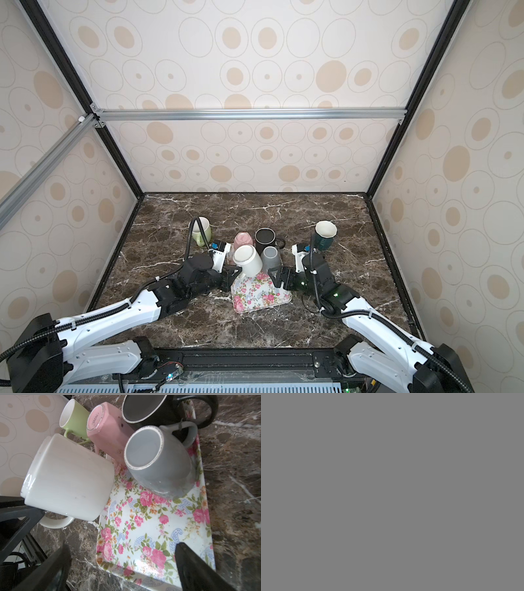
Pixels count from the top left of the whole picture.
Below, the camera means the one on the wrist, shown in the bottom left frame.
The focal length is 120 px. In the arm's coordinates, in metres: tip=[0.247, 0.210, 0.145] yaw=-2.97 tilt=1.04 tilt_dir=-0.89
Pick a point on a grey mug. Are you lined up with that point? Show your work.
Grey mug: pixel (157, 460)
Going straight down, the gripper lands at: (178, 540)
Offset right in the image ≈ 0.024 m (measured in the arm's xy plane; from this camera angle, the point appears left of the landing spot)
Offset up in the image ≈ 0.075 m
Image right, in the arm's axes = (cos(yaw), sin(yaw)) = (cos(-2.97), sin(-2.97)) = (-0.985, -0.171)
Image up, in the arm's axes = (-sin(yaw), cos(yaw)) = (0.171, -0.985)
Move = offset right × image right + offset up × image up = 0.024 × (-0.985, -0.171) + 0.075 × (0.171, -0.985) = (-0.011, -0.078) m
Goal = tip + move = (0.247, 0.210) + (-0.011, -0.078) = (0.236, 0.132) m
Length of the move = √((-0.011)² + (-0.078)²) = 0.079 m
Lined up (within 0.02 m)? 0.079 ≥ 0.02, so no
